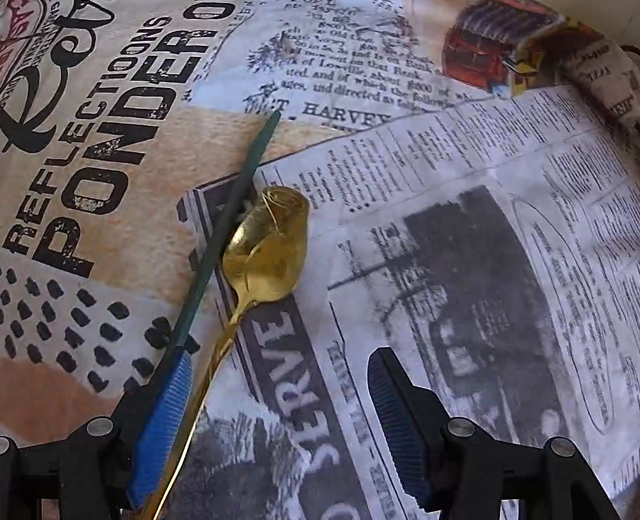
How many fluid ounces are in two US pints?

There are 32 US fluid ounces in two US pints.

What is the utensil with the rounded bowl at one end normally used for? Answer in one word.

Eating

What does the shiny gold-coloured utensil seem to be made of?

Gold-coloured metal

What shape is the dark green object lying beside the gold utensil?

Long, thin and straight

How far from the green chopstick at <222, 229> is the gold spoon at <270, 247>? I need it in cm. No need to be exact.

3 centimetres

What's the depth to the green chopstick at <222, 229>? I need it in cm. No need to be exact.

15 centimetres

Next: the spot at pixel <19, 85> or the spot at pixel <38, 409>, which is closer to the camera?

the spot at pixel <38, 409>

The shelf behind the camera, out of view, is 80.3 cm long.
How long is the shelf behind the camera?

The shelf behind the camera is 80.3 cm long.

How far off is the gold spoon at <270, 247> from whoever took this picture? I need it in cm. No need to be exact.

14 centimetres

